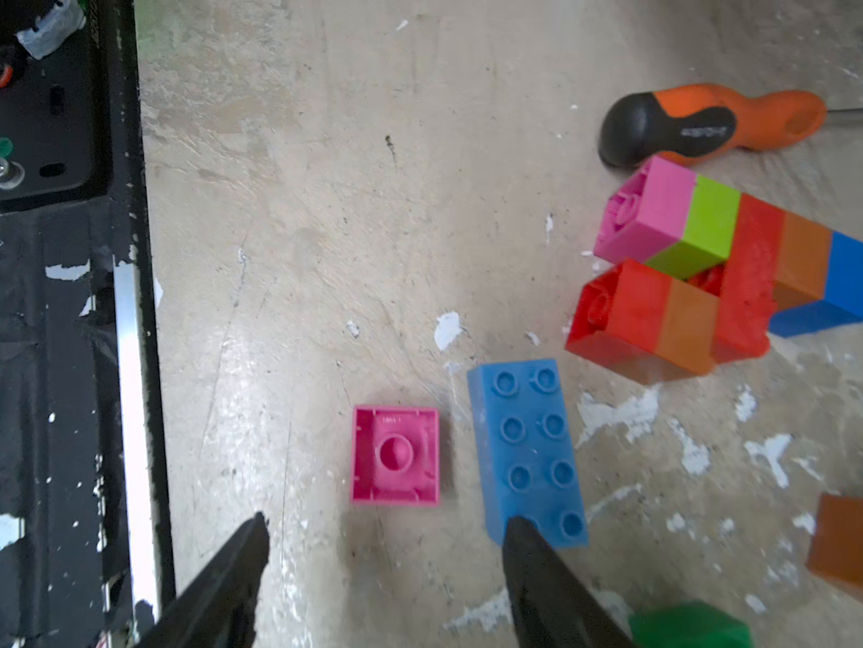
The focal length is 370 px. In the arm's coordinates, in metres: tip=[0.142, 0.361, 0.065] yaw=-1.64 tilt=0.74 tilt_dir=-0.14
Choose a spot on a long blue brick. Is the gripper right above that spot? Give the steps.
Long blue brick: pixel (528, 451)
Going straight down, the gripper lands at: (378, 512)
Error right in the picture ≈ 0.057 m
Error up in the picture ≈ 0.019 m
Picture right, in the arm's axes = (cos(yaw), sin(yaw)) = (cos(-1.64), sin(-1.64)) = (-0.069, -0.998)
Picture up, in the arm's axes = (-sin(yaw), cos(yaw)) = (0.998, -0.069)
Move = error right × picture right + error up × picture up = 0.057 × (-0.069, -0.998) + 0.019 × (0.998, -0.069) = (0.015, -0.058) m
New position = tip + move = (0.142, 0.361) + (0.015, -0.058) = (0.157, 0.303) m
Length of the move = √(0.015² + (-0.058)²) = 0.060 m
Lined up (within 0.02 m)? 0.060 ≥ 0.02, so no
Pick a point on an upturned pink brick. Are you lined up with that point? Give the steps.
Upturned pink brick: pixel (394, 457)
Going straight down, the gripper lands at: (378, 512)
Error right in the picture ≈ 0.007 m
Error up in the picture ≈ 0.017 m
Picture right, in the arm's axes = (cos(yaw), sin(yaw)) = (cos(-1.64), sin(-1.64)) = (-0.069, -0.998)
Picture up, in the arm's axes = (-sin(yaw), cos(yaw)) = (0.998, -0.069)
Move = error right × picture right + error up × picture up = 0.007 × (-0.069, -0.998) + 0.017 × (0.998, -0.069) = (0.016, -0.008) m
New position = tip + move = (0.142, 0.361) + (0.016, -0.008) = (0.158, 0.353) m
Length of the move = √(0.016² + (-0.008)²) = 0.018 m
Lined up (within 0.02 m)? 0.018 < 0.02, so yes
